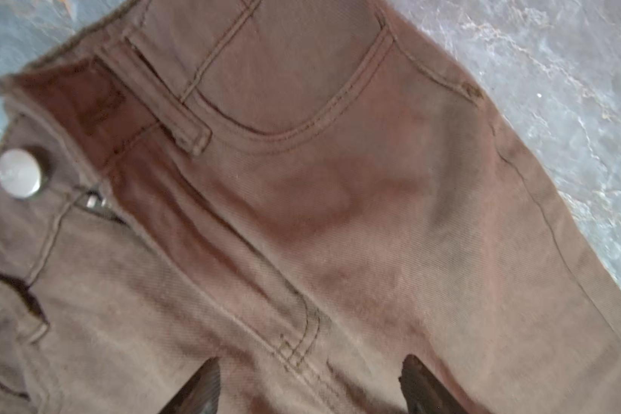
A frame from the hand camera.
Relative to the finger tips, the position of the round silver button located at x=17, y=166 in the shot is higher.
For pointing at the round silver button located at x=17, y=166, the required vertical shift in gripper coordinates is up.
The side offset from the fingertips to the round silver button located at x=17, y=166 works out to 4.4 in left.
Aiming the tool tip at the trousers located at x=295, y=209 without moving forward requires 0.3 in left and 1.1 in up.
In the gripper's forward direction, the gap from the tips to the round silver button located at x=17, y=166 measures 1.4 in.
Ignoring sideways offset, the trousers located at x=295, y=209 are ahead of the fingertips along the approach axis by 3.1 in.
